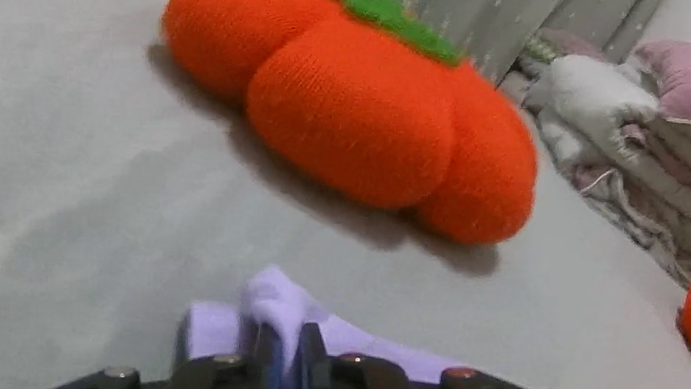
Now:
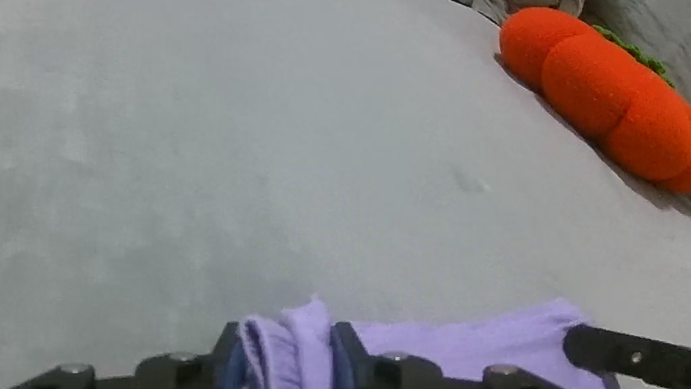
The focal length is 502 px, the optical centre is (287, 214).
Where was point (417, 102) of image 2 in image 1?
out of view
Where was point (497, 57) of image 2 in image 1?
[678, 325]
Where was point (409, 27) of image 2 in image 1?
[632, 304]
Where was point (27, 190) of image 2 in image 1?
out of view
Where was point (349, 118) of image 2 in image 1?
out of view
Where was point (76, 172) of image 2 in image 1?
out of view
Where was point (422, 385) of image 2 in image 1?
on the gripper
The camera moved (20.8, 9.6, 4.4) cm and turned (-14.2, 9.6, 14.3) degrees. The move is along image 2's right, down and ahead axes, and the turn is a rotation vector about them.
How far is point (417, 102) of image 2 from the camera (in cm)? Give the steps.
Match in image 1: out of view, so can't triangulate
Depth ≈ 38.9 cm
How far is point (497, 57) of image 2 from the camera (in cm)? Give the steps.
Match in image 1: (678, 325)
Lens distortion: too large to triangulate
Depth ≈ 66.2 cm
